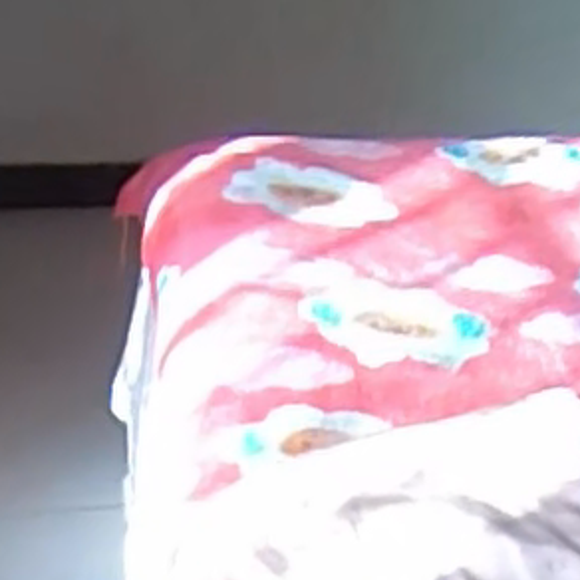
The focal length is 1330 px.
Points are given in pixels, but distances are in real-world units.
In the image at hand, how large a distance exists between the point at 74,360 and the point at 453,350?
0.765 meters

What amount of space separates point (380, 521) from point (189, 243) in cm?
42.1

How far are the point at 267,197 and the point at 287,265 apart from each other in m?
0.117

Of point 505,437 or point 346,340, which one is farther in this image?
point 346,340

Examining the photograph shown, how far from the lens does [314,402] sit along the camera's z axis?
96.5 centimetres

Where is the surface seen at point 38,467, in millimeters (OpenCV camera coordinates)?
(-295, 209, 1566)

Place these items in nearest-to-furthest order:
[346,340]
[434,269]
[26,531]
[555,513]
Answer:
1. [555,513]
2. [346,340]
3. [434,269]
4. [26,531]

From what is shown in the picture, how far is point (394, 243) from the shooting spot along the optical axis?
1159 millimetres

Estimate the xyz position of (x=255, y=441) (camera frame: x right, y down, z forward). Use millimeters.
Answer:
(-24, 107, 930)

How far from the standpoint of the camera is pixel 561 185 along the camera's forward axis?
4.366 ft

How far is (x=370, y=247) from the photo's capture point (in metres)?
1.136

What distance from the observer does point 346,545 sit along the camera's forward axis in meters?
0.839

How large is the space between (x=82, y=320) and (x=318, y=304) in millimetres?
783

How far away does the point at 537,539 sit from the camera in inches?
33.18

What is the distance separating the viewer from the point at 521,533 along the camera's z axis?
847 mm

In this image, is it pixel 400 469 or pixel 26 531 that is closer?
pixel 400 469

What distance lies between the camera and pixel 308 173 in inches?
49.30

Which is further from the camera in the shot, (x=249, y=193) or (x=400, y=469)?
(x=249, y=193)

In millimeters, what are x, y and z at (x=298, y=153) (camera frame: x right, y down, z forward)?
(9, -132, 1293)

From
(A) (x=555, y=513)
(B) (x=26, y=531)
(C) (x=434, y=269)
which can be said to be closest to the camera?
(A) (x=555, y=513)

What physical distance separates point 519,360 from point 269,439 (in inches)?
9.21

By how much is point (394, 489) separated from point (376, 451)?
45 millimetres

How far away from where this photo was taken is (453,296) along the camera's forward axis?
1.109 meters
